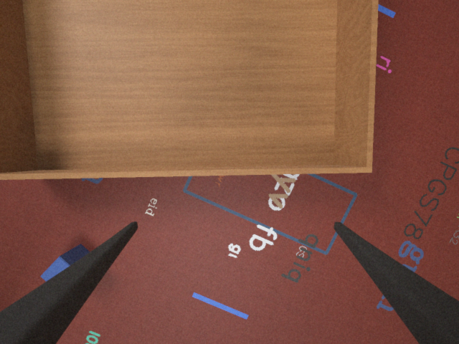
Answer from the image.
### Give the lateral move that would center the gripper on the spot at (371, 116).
Right by 10.5 centimeters

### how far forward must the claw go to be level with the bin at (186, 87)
12.4 centimeters

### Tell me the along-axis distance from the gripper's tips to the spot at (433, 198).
10.5 centimeters

